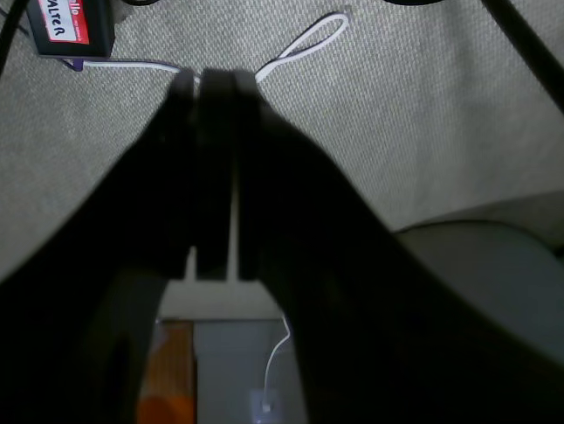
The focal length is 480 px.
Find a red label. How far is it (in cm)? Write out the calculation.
Position in the image: (68, 15)
Edge pixels: (42, 20), (83, 11)
Apparent size = sqrt((83 - 42)**2 + (20 - 11)**2) = 42 px
True size ~ 5.0 cm
Depth = focal length * true size / apparent size = 480 * 5.0 / 42 = 57.1 cm
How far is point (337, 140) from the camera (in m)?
0.853
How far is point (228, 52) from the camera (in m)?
0.704
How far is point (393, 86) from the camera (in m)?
0.768
